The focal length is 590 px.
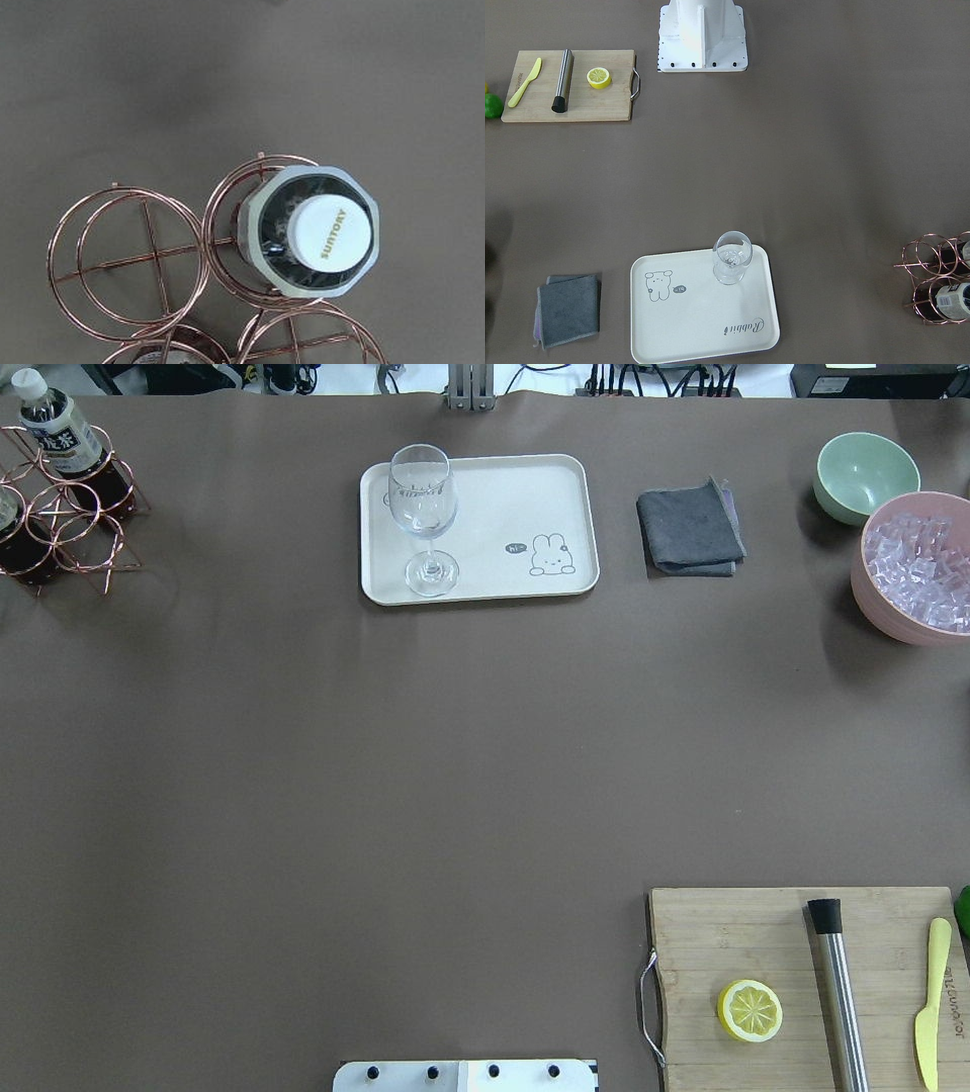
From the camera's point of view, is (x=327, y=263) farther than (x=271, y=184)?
No

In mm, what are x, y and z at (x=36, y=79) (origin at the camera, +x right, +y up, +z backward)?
(-155, 77, -458)

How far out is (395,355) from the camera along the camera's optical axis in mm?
440

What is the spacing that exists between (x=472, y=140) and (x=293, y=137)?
13.6 cm

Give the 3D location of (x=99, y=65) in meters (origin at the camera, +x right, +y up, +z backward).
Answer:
(-0.108, 0.087, -0.458)

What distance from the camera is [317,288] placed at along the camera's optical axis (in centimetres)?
26.7

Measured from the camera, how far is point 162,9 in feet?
1.511

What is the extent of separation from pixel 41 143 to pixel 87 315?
0.135 meters

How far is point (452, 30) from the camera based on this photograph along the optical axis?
1.498 feet

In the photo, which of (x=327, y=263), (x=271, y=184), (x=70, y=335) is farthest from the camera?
(x=70, y=335)

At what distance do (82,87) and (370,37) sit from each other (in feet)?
0.724

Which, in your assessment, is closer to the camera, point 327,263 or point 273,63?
point 327,263

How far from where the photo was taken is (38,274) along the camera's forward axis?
0.447 metres

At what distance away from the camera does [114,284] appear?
44.6 cm

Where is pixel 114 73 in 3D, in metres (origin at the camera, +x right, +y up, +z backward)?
(-0.097, 0.081, -0.457)

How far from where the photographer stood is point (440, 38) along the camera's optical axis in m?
0.456

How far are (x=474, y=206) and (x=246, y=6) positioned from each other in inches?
8.99

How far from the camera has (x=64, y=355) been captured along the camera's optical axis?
0.442 metres

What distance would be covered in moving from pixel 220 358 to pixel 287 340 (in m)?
0.053

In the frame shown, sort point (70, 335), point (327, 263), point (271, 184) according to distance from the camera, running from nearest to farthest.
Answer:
point (327, 263), point (271, 184), point (70, 335)

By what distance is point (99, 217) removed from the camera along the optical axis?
0.450 metres

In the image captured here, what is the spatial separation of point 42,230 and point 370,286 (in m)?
0.252
